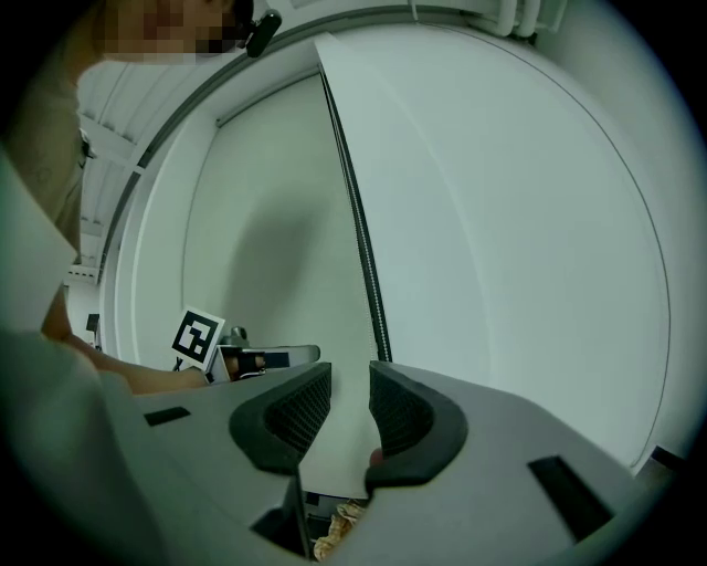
The distance from the camera to the spot at pixel [207, 209] is 54.8 cm.
The camera sees the spot at pixel [270, 171] at a depth of 48.8 cm.
The estimated depth of the spot at pixel [336, 418] from the camera is 33.3 cm.
Measured point to point, the spot at pixel [336, 418] and the spot at pixel [339, 279] are 33.6 cm apart.
The straight-line distance between the spot at pixel [270, 171] and the spot at pixel [492, 244] is 65.3 cm.
The z-distance from the camera to the spot at pixel [492, 244] is 14.7 cm.
Relative to the camera, the spot at pixel [339, 279] sits at a depth of 38.1 cm.
